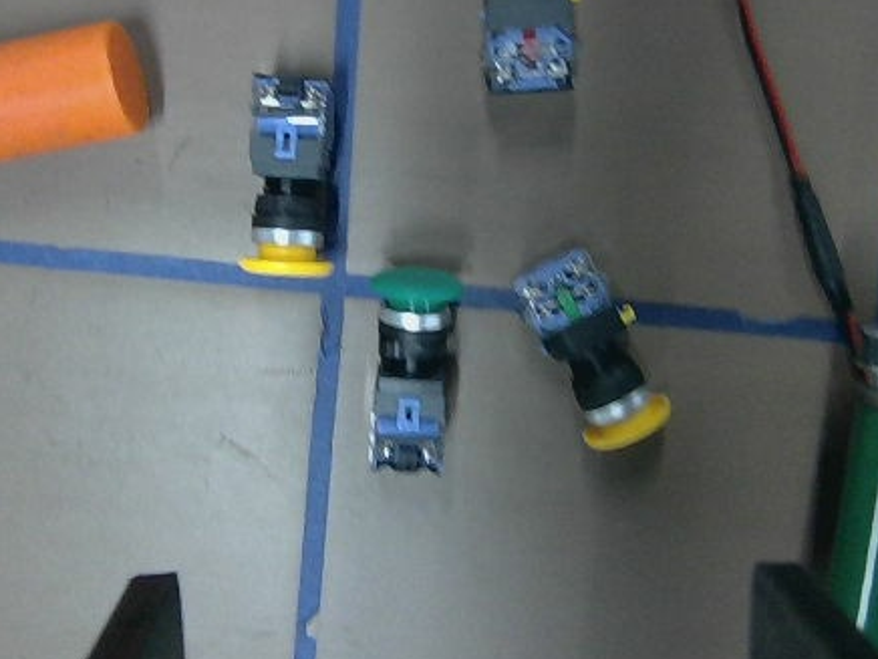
Question: If a robot misplaced the green-capped button at (409, 291) onto the plain orange cylinder at (65, 89)'s location, which direction in the image fixes it, right or left?
Answer: Right

Question: After turning this image 90 degrees to the right, is the plain orange cylinder at (65, 89) in the bottom or top half?
Answer: Top

Question: Suppose the picture is drawn on a screen starting at its top row. Which shows up first, the green-capped button at (409, 291) or the plain orange cylinder at (65, 89)?
Answer: The plain orange cylinder

